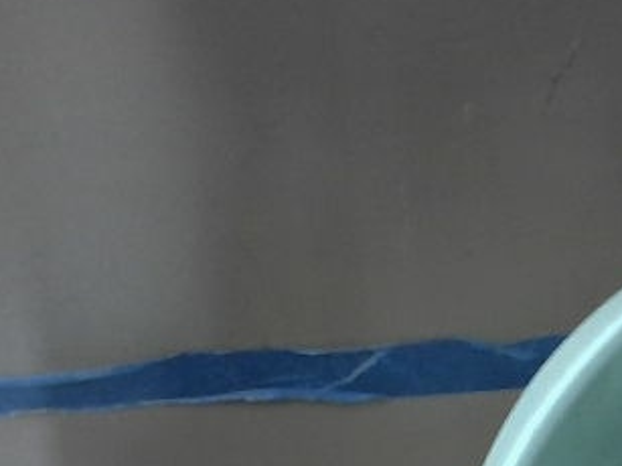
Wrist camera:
estimated depth of the spot at x=363, y=377 (inches): 6.7
spatial distance the spot at x=580, y=365 to the spot at x=458, y=146 (inches): 2.3
sensor-to-spot at x=37, y=416 distance (inches): 6.7
the spot at x=357, y=223 / the spot at x=37, y=416 distance (inches): 2.6
point-to-point distance the spot at x=379, y=375–the spot at x=363, y=377 (inches): 0.1
measured depth of the spot at x=460, y=424 (inches): 6.7
depth of the spot at x=379, y=375 (inches): 6.7
